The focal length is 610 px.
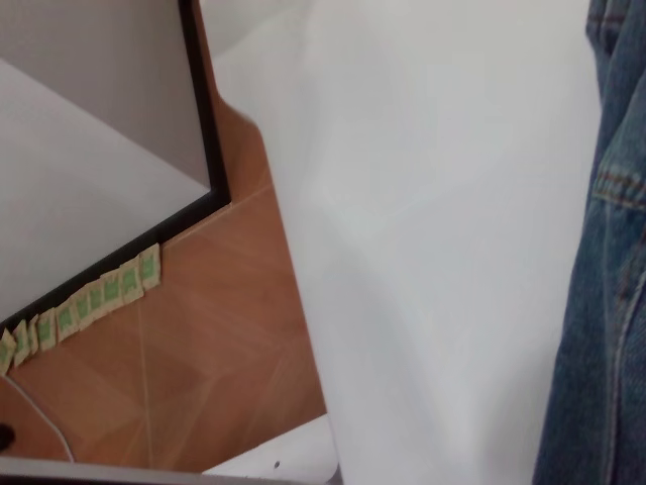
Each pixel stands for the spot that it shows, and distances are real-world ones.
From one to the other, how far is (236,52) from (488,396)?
27.5cm

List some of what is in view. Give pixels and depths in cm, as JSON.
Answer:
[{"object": "black-framed board", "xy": [102, 152], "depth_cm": 115.0}]

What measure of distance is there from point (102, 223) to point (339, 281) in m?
1.149

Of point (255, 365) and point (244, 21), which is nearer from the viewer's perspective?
point (244, 21)

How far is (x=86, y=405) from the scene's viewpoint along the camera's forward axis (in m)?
1.349

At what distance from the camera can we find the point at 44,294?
1503 mm

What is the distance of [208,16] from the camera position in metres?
0.433

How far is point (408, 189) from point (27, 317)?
4.986ft

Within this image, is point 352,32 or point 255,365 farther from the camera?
point 255,365

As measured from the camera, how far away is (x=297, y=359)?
109.9cm

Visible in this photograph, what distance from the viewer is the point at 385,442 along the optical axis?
256mm

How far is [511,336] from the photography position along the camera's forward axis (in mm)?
245

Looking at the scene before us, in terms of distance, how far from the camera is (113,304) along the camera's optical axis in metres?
1.418

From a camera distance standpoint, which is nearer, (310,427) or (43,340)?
(310,427)

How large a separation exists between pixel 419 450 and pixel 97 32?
1.188 metres

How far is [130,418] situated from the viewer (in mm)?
1264

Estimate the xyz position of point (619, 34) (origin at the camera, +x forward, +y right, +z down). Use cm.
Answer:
(24.4, 11.4, -8.3)

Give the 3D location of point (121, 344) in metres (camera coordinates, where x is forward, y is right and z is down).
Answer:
(1.357, -0.460, 0.220)
